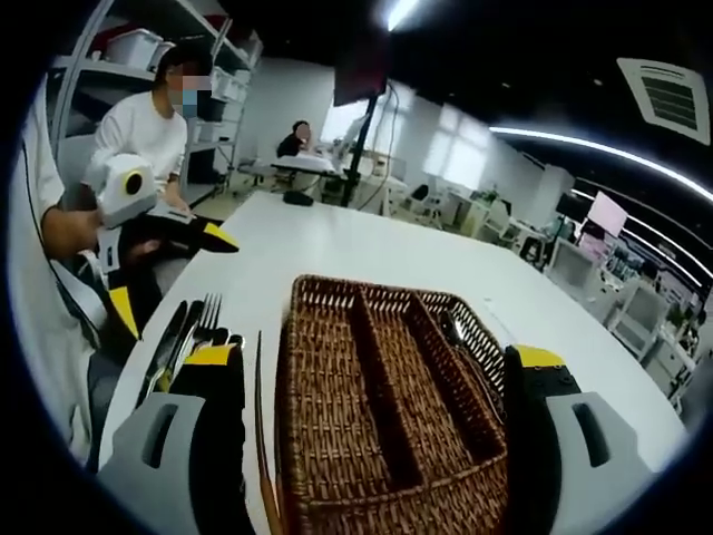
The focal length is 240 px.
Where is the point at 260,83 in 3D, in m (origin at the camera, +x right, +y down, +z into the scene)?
(-1.866, -2.845, 2.966)

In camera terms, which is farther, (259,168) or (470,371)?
(259,168)

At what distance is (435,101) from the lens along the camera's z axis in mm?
3741

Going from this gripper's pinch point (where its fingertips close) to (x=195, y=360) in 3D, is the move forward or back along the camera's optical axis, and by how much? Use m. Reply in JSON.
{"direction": "back", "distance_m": 0.053}

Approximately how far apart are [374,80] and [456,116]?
4.199 m

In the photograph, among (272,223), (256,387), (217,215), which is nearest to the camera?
(256,387)

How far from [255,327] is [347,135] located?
99.3 centimetres

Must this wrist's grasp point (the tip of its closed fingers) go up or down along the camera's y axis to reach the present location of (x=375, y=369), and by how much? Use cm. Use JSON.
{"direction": "down", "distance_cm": 6.2}

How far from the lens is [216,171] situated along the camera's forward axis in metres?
2.855

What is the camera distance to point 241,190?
308.5 centimetres

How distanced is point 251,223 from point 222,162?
347.1 cm

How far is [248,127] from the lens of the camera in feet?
10.416

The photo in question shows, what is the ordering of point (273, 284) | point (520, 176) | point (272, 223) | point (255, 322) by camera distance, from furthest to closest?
1. point (520, 176)
2. point (272, 223)
3. point (273, 284)
4. point (255, 322)

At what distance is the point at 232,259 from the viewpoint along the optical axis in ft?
1.152

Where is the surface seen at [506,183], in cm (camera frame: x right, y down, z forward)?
(310.2, -150.1, 456.0)

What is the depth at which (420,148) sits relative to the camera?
4.074 metres

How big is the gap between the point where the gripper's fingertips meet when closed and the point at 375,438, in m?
0.116

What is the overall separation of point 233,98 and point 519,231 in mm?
4546

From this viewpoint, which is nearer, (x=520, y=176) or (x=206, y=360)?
(x=206, y=360)

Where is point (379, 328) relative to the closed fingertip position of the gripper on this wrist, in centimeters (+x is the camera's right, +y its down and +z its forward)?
(0.2, 5.1, 17.8)

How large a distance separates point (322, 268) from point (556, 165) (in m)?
5.830

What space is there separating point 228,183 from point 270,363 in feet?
12.323

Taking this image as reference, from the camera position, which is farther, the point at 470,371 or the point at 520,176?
the point at 520,176

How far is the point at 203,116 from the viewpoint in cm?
195.4

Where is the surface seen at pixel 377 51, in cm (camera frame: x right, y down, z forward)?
(2.7, -69.6, 61.4)

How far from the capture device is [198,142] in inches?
75.90

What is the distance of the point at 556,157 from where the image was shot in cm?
365.6
